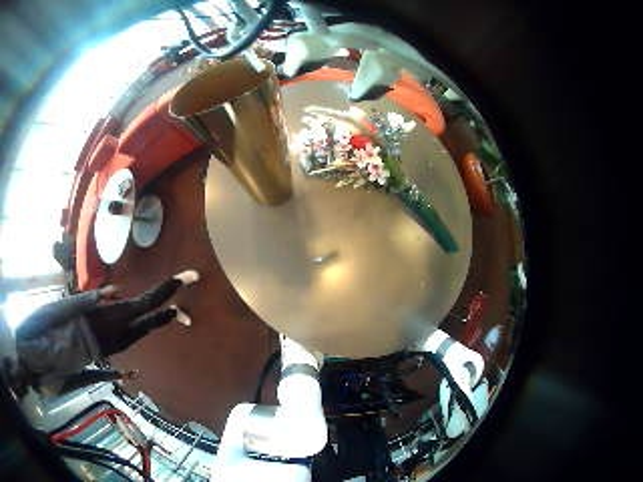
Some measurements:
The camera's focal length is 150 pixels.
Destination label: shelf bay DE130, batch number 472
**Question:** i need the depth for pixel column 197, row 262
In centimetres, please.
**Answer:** 129.1 cm

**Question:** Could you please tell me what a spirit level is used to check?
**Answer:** Whether a surface is level or plumb.

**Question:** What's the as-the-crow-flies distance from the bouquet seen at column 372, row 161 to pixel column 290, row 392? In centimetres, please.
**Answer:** 45.1 cm

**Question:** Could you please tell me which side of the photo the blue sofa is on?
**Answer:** The sofa is on the left side, but it is red-orange rather than blue.

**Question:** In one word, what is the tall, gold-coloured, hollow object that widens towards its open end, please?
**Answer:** Vase

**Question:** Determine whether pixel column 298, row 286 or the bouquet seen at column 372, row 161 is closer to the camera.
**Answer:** the bouquet seen at column 372, row 161

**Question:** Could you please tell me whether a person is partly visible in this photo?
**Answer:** Yes, on the left.

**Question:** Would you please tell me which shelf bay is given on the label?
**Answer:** DE130

